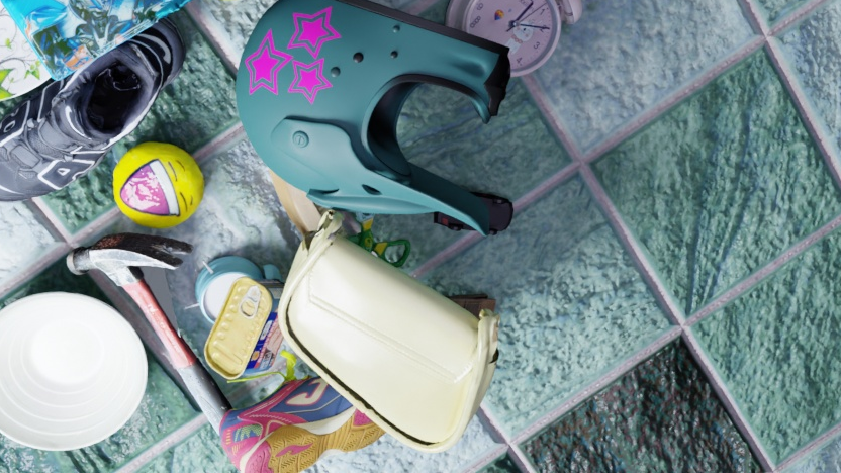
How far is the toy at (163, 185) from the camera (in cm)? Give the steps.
Edges: (112, 185), (204, 185)
Real size ≈ 9.5 cm
Size in pixels = 204 - 112 = 92 px
Focal length ≈ 930 px
Distance = focal length · real size / size in pixels = 930 · 9.5 / 92 = 96.0 cm
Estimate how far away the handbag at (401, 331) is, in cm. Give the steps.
Edges: (288, 275), (485, 394)
Real size ≈ 22.5 cm
Size in pixels = √((485 - 288)² + (394 - 275)²) = 230 px
Distance = focal length · real size / size in pixels = 930 · 22.5 / 230 = 91.0 cm
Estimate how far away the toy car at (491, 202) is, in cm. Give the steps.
Edges: (434, 213), (511, 221)
Real size ≈ 8.5 cm
Size in pixels = √((511 - 434)² + (221 - 213)²) = 77 px
Distance = focal length · real size / size in pixels = 930 · 8.5 / 77 = 102.7 cm
